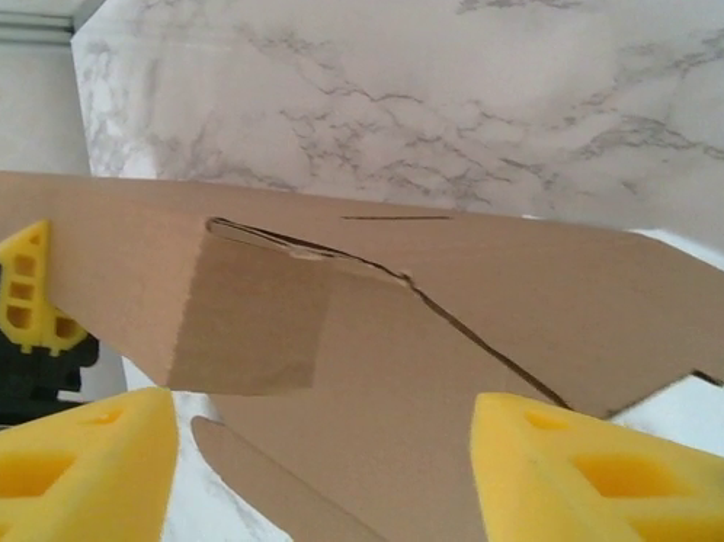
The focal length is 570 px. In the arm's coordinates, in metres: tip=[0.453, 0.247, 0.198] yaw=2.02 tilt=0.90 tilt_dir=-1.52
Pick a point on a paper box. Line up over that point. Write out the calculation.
Paper box: at (303, 368)
Where the gripper would land: (671, 270)
Error right in the image ≈ -0.066 m
Error up in the image ≈ -0.026 m
Image right, in the arm's axes = (cos(yaw), sin(yaw)) = (cos(2.02), sin(2.02)) = (-0.434, 0.901)
Image up, in the arm's axes = (-sin(yaw), cos(yaw)) = (-0.901, -0.434)
Move = error right * image right + error up * image up = -0.066 * (-0.434, 0.901) + (-0.026) * (-0.901, -0.434) = (0.052, -0.048) m
Target = tip + move = (0.453, 0.247) + (0.052, -0.048) = (0.505, 0.199) m
Distance to move = sqrt(0.052^2 + (-0.048)^2) = 0.071 m
Lined up before the move (within 0.02 m)? 0.071 >= 0.02, so no
